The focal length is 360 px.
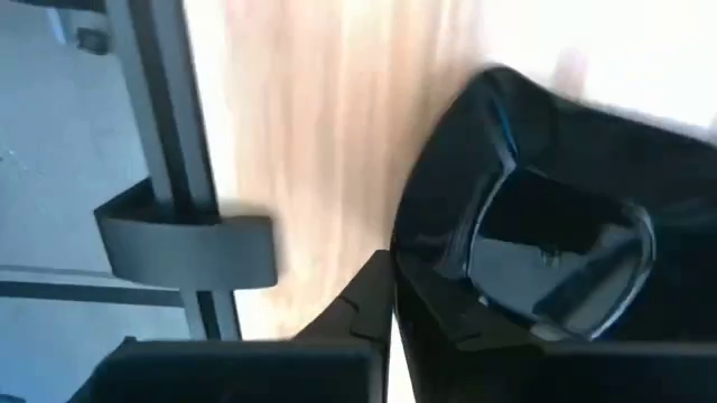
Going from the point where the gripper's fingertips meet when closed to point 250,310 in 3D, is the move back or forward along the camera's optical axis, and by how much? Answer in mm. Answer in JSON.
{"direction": "forward", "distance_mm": 27}

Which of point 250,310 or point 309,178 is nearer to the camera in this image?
point 309,178

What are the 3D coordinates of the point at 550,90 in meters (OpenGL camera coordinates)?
(0.050, 0.029, -0.094)

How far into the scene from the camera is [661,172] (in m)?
0.095

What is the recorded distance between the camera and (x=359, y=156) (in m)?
0.108

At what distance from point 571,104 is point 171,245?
0.397 ft

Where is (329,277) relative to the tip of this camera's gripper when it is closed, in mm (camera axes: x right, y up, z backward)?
(-20, -7, -18)

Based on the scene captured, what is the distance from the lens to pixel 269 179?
0.114 metres

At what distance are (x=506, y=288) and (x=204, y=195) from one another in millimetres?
97

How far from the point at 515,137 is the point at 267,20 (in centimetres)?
7.1

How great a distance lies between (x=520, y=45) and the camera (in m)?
0.091

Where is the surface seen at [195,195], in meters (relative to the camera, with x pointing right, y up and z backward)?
(-0.052, 0.002, -0.117)

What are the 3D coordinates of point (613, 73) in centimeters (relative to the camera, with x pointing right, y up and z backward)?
(6.4, 3.3, -9.1)

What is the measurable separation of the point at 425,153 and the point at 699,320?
0.310ft

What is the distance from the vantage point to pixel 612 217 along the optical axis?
0.325 ft

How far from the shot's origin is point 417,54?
0.094 metres

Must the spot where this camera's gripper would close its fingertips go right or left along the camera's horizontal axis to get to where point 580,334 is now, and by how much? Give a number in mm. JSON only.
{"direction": "right", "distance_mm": 56}

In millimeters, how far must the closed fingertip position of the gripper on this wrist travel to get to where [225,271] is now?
55

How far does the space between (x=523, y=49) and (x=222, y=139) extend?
8.6 cm

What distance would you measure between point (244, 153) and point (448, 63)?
64 mm

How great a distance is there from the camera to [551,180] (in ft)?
0.320

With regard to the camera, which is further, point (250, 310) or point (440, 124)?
point (250, 310)

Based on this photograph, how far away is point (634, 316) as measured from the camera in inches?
4.22

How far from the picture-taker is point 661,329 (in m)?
0.108
